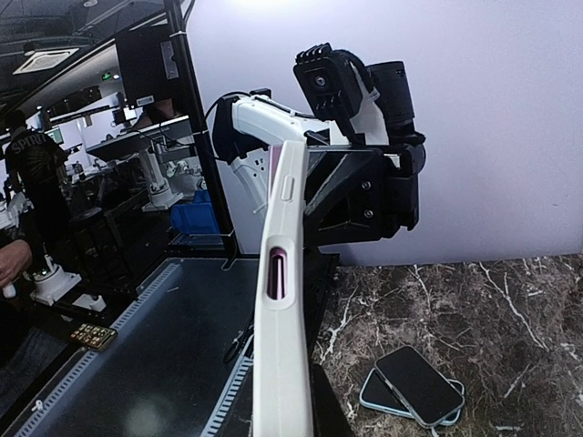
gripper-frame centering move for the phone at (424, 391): 20.0 centimetres right, 29.2 centimetres down
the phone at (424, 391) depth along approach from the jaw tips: 16.5 centimetres
